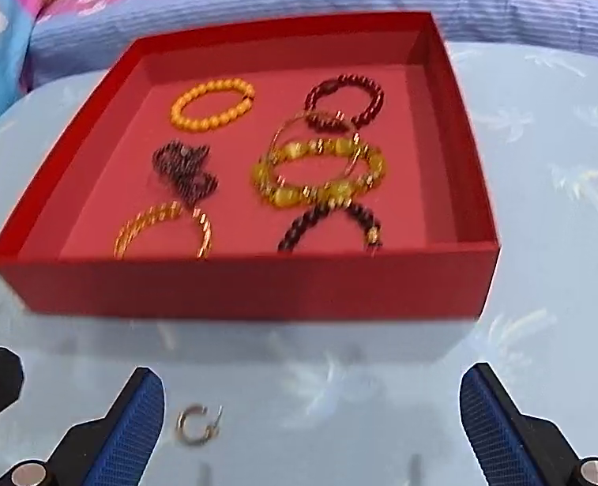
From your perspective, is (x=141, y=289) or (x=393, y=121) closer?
(x=141, y=289)

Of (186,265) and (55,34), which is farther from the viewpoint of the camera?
(55,34)

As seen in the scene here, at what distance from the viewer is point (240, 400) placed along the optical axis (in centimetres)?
20.4

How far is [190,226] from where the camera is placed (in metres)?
0.280

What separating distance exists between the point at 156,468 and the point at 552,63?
407 millimetres

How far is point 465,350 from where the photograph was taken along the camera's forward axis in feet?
0.667

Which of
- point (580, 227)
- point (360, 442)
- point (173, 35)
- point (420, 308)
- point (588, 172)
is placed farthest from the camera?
point (173, 35)

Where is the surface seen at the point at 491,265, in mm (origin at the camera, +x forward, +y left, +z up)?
(182, -75, -9)

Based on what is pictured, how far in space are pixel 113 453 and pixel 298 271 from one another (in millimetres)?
119

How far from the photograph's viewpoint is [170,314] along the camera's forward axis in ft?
0.759

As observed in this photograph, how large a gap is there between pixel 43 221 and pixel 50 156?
0.041 m

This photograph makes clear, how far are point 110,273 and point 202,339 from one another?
0.054 m

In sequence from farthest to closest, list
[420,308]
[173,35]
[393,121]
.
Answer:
[173,35], [393,121], [420,308]

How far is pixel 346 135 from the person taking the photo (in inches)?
12.46

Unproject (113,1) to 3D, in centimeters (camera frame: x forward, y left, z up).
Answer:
(49.4, 21.8, 28.2)

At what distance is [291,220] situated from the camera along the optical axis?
0.270 meters

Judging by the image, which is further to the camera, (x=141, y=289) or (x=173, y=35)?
(x=173, y=35)

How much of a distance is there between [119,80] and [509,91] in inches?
11.70

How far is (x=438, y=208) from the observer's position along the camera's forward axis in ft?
0.855

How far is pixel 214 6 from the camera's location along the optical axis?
0.448 m

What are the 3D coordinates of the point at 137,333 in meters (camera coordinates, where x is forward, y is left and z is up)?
(0.235, 0.081, -0.045)

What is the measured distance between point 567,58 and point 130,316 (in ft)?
1.303

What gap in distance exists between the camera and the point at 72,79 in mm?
460
